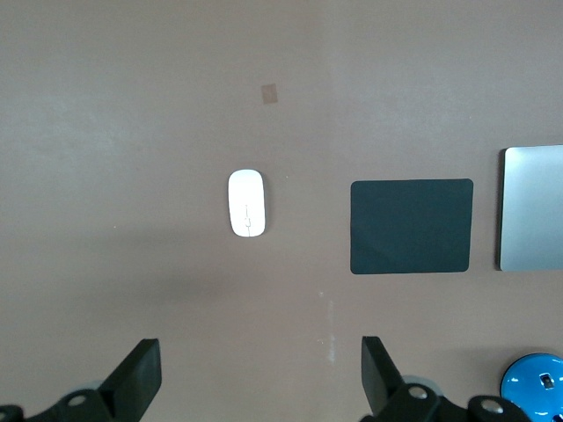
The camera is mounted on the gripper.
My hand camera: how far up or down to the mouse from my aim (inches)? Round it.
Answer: 2 inches up.
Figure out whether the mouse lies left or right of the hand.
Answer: Left.
